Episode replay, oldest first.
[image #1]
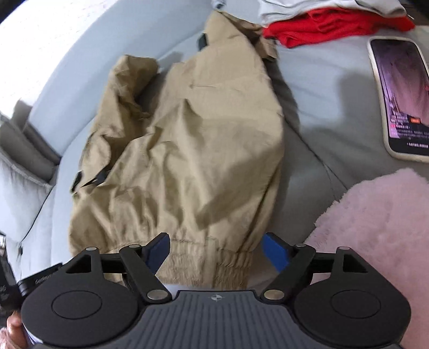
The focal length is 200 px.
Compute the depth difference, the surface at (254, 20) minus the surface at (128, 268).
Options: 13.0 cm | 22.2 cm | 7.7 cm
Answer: 22.2 cm
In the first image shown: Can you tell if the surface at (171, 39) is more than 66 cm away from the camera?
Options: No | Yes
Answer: No
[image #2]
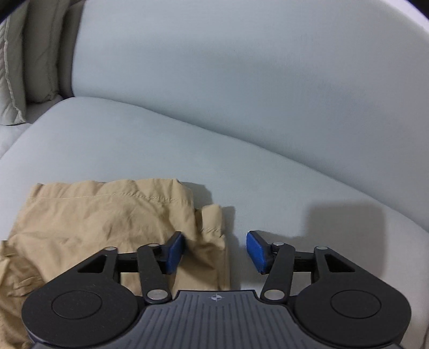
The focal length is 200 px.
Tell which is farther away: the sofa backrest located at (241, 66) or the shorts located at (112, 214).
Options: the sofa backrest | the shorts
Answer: the sofa backrest
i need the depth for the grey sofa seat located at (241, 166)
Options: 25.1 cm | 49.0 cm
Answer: 25.1 cm
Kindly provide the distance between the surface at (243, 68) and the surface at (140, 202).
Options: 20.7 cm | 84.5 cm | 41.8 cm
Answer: 20.7 cm
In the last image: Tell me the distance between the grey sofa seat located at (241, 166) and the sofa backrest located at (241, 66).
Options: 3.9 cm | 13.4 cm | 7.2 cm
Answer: 13.4 cm
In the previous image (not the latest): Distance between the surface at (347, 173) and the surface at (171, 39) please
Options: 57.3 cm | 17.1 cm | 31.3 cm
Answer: 57.3 cm
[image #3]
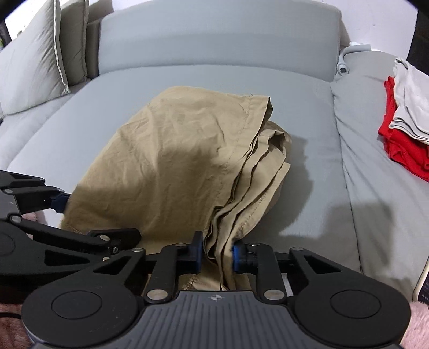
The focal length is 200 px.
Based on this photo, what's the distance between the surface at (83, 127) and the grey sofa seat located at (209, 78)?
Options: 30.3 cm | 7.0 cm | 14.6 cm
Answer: 30.3 cm
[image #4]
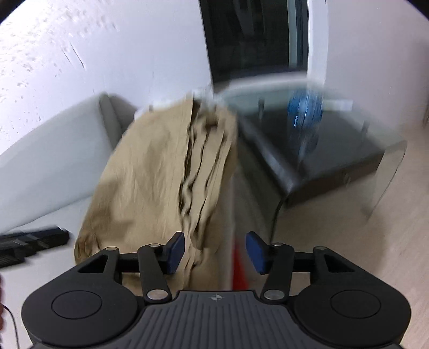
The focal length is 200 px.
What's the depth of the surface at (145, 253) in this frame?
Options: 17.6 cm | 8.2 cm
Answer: 8.2 cm
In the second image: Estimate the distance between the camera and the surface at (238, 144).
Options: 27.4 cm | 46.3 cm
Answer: 27.4 cm
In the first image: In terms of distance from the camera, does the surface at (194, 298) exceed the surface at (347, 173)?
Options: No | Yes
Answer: No
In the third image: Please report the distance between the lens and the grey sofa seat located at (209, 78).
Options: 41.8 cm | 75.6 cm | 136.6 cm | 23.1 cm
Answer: 41.8 cm
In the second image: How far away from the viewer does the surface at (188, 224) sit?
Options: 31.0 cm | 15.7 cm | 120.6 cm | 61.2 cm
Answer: 15.7 cm
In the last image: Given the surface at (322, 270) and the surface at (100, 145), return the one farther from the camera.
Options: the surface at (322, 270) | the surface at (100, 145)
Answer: the surface at (100, 145)
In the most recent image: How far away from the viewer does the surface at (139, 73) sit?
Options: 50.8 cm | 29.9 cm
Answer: 50.8 cm
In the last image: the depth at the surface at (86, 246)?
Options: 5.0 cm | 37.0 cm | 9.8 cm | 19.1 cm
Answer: 19.1 cm
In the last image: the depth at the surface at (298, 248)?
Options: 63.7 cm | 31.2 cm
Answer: 63.7 cm
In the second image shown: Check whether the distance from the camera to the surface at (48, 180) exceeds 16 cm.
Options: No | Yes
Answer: Yes
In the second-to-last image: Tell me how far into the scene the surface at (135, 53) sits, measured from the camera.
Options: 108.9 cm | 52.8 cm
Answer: 52.8 cm
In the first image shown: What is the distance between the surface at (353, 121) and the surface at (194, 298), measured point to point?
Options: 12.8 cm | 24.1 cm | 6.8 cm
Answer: 24.1 cm
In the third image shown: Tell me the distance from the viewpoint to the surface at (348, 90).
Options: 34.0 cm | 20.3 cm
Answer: 34.0 cm
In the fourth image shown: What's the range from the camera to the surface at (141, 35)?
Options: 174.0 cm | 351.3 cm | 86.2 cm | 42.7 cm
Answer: 42.7 cm
